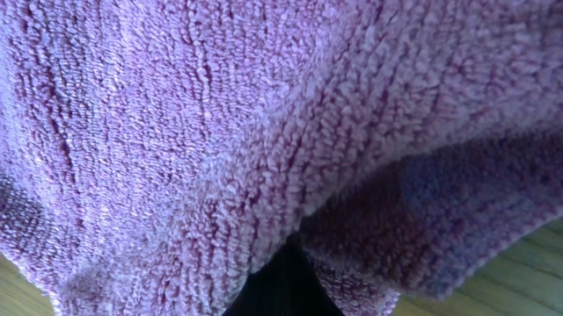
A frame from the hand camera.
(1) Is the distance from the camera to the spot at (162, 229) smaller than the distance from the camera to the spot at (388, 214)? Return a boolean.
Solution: False
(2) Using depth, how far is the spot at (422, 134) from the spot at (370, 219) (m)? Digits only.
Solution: 0.028
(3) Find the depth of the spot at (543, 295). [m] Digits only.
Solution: 0.077
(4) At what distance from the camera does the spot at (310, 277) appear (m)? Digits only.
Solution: 0.067
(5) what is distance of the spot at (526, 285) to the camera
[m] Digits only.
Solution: 0.077
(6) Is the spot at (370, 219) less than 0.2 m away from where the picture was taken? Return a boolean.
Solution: True
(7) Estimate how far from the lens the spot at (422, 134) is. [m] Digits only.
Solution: 0.075
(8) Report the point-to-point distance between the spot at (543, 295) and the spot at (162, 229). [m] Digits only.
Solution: 0.117
